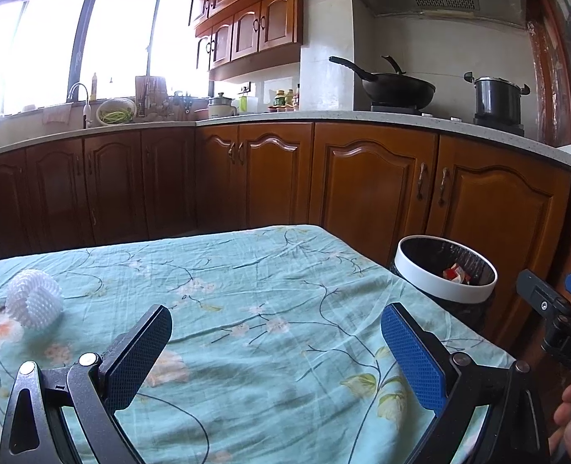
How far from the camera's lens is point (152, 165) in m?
1.302

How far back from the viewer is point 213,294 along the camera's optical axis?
0.315 metres

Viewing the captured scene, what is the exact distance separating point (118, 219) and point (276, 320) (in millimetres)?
1345

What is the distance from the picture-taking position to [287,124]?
0.958 m

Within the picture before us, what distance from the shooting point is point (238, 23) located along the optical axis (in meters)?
1.322

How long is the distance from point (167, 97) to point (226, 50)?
554 mm

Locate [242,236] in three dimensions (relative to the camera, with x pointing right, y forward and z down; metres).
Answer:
(-0.085, 0.497, 0.009)

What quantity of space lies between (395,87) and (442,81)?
443 mm

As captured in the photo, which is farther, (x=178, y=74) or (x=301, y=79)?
(x=178, y=74)

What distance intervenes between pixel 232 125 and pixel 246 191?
347 millimetres

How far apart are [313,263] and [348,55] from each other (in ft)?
3.540

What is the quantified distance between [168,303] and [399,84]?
0.972 m

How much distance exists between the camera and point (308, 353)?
228mm

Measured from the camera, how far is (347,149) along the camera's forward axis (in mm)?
812

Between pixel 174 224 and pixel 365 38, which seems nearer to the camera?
pixel 365 38

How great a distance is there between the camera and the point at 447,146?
58.7 cm

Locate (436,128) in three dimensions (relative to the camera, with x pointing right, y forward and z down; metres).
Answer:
(0.418, 0.576, -0.282)

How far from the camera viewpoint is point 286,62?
145.8 cm

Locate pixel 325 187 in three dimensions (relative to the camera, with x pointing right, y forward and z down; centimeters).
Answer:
(14.7, 91.2, -16.0)

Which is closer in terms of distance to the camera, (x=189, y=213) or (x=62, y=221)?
(x=62, y=221)

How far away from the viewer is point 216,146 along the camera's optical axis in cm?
131.2

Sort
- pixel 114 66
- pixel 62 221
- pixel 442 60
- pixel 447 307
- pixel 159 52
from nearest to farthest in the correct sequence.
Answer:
1. pixel 447 307
2. pixel 442 60
3. pixel 62 221
4. pixel 114 66
5. pixel 159 52

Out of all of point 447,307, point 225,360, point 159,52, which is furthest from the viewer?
point 159,52
